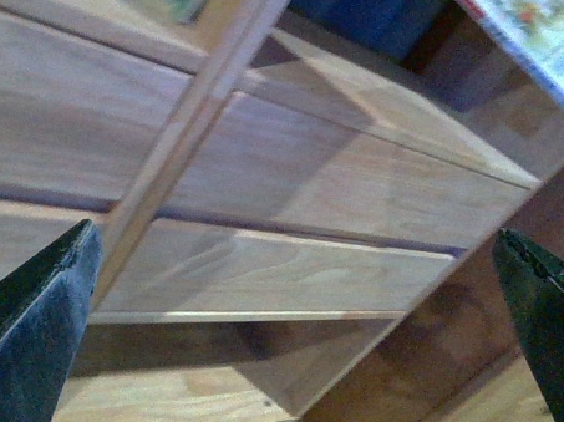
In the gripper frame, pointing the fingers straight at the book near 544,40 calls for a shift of 20.6 centimetres right and 4.8 centimetres down.
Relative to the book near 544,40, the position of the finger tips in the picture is lower.
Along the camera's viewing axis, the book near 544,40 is 36.0 centimetres out.
